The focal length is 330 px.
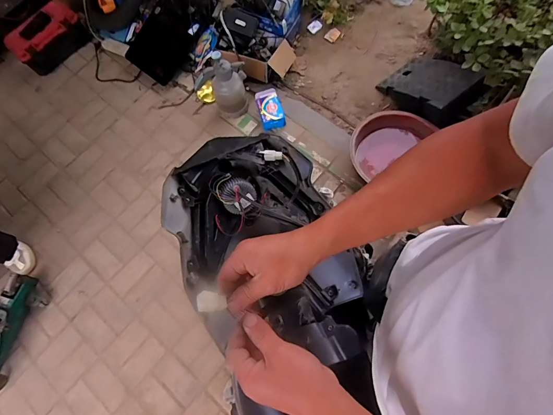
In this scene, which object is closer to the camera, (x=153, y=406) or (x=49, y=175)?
(x=153, y=406)

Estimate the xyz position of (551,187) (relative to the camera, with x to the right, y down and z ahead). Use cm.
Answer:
(16.4, -1.2, 19.9)

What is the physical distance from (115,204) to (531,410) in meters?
1.547

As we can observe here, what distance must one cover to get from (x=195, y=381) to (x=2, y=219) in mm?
1108

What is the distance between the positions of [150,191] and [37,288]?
588 mm

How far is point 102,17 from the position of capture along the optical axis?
1713 millimetres

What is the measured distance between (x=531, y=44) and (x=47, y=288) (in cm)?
199.5

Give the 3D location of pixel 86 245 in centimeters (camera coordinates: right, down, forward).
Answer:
(-80.2, 16.2, 140.7)

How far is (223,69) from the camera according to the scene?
1342 mm

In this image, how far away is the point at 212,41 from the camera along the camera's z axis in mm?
1585

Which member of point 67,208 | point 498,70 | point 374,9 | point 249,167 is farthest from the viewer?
point 374,9

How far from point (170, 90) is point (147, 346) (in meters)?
1.162

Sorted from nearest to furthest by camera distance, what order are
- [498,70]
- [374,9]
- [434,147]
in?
[434,147] → [498,70] → [374,9]

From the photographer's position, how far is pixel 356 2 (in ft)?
5.815

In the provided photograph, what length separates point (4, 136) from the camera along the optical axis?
1600 mm

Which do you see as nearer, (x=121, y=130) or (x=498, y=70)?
(x=498, y=70)

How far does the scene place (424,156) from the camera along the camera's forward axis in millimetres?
336

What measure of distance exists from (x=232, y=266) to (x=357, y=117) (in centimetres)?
137.5

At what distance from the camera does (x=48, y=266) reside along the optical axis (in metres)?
1.385

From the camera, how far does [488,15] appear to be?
1141mm

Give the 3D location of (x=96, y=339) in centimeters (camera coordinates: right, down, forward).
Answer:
(-69.8, 51.0, 129.1)

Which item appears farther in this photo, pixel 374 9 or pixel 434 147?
pixel 374 9

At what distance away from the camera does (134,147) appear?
1.577m
